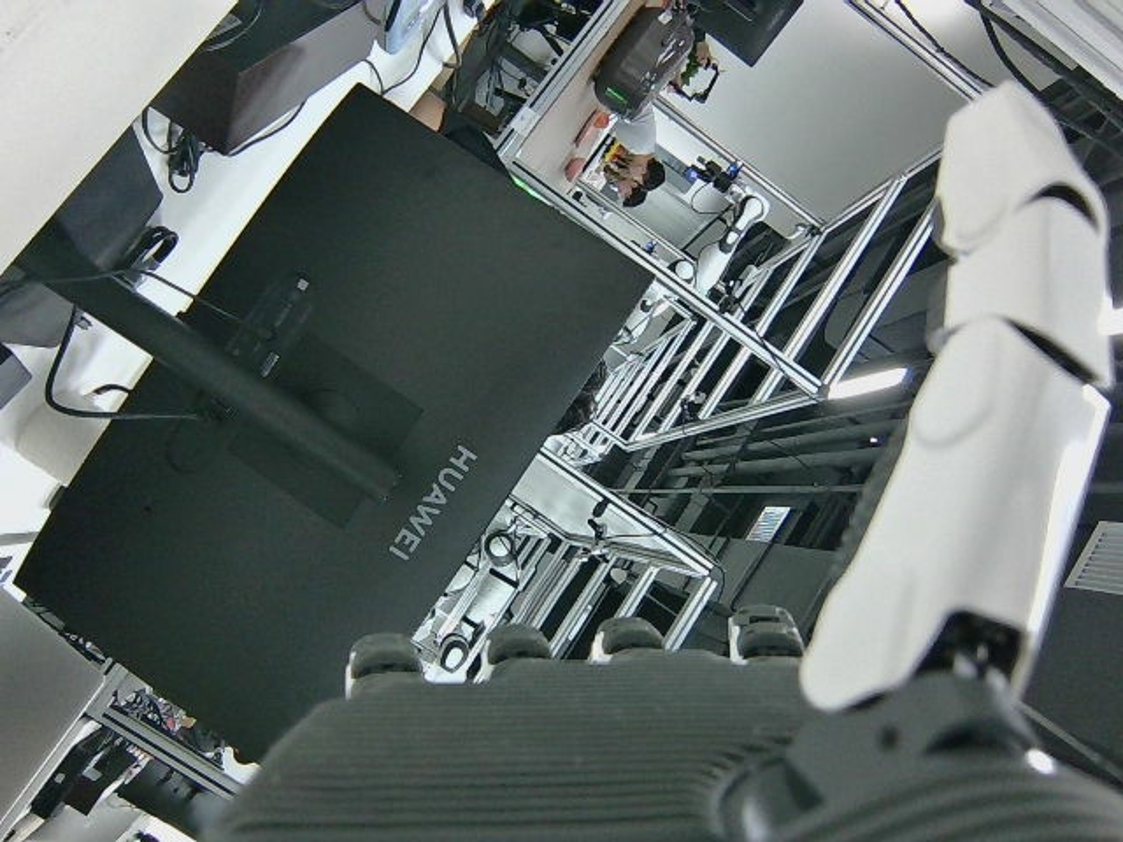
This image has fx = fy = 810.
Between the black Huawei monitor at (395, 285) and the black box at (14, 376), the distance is 12.7in.
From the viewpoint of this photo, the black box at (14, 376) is 26.5in away.
